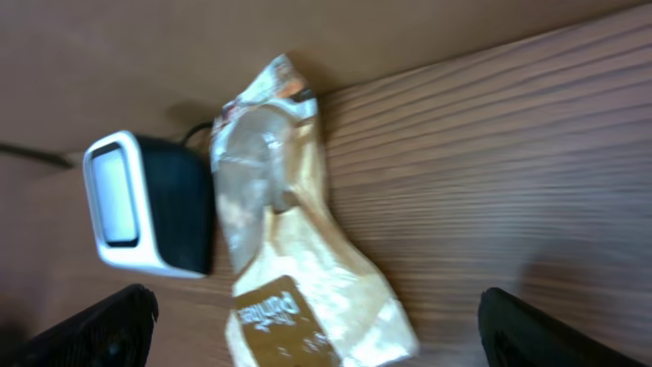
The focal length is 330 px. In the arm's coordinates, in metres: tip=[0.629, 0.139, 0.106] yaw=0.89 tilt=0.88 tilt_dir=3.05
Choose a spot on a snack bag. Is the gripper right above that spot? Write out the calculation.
Snack bag: at (318, 315)
Spot straight below the gripper: (433, 289)
Gap right in the image ≈ -0.055 m
Gap up in the image ≈ -0.013 m
Image right, in the arm's axes = (cos(yaw), sin(yaw)) = (cos(0.89), sin(0.89)) = (0.629, 0.777)
Image up, in the arm's axes = (-sin(yaw), cos(yaw)) = (-0.777, 0.629)
Move = gap right · image right + gap up · image up = -0.055 · (0.629, 0.777) + (-0.013) · (-0.777, 0.629) = (-0.024, -0.051) m
New position = tip + move = (0.629, 0.139) + (-0.024, -0.051) = (0.605, 0.088) m
Distance to move = √((-0.024)² + (-0.051)²) = 0.056 m
Lined up (within 0.02 m)? 0.056 ≥ 0.02, so no
